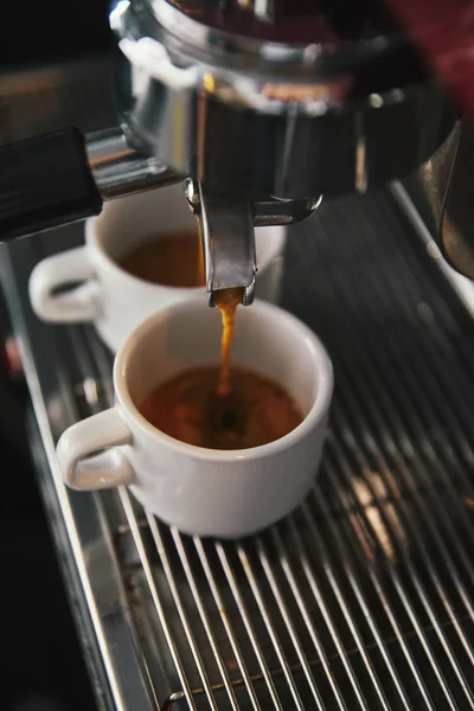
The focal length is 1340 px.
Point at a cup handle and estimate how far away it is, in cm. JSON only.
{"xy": [94, 442], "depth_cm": 38.0}
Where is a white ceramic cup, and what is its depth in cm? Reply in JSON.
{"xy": [192, 467], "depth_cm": 37.3}
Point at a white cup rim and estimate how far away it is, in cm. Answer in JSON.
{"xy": [232, 453], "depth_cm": 37.1}
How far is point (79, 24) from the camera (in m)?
0.530
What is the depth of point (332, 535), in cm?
40.8
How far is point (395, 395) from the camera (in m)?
0.451
